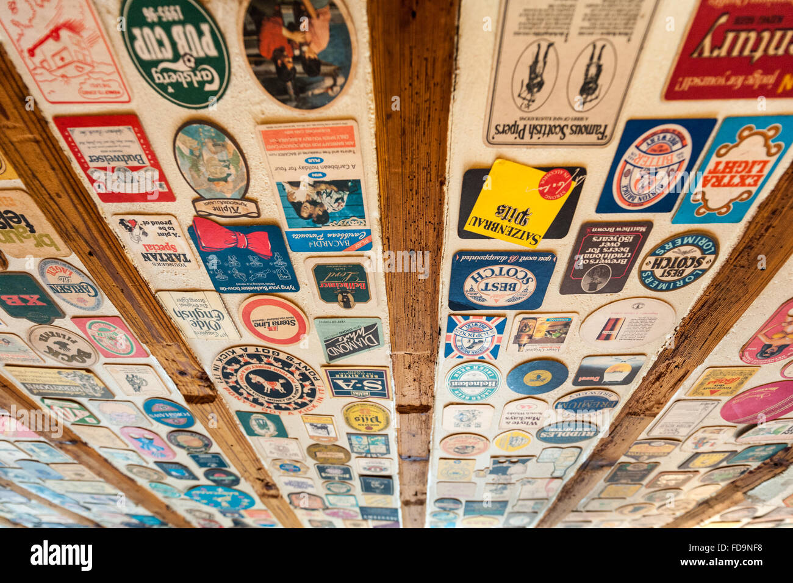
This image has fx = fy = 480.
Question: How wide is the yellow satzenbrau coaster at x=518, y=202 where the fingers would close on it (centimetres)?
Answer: I'd estimate 9.8 centimetres.

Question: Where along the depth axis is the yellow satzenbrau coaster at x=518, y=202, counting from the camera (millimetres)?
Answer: 398 millimetres or so.

